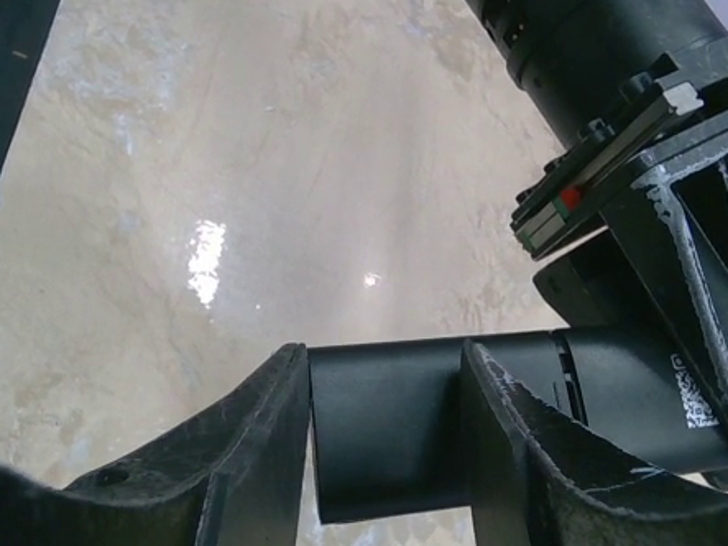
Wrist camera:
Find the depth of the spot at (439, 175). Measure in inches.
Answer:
20.2 in
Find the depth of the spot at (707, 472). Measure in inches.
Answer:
6.3 in
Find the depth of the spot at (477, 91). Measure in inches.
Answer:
22.4 in
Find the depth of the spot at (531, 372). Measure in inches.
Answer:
6.0 in
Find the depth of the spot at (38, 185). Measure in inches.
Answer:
14.6 in
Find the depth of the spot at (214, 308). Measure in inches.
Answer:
15.5 in
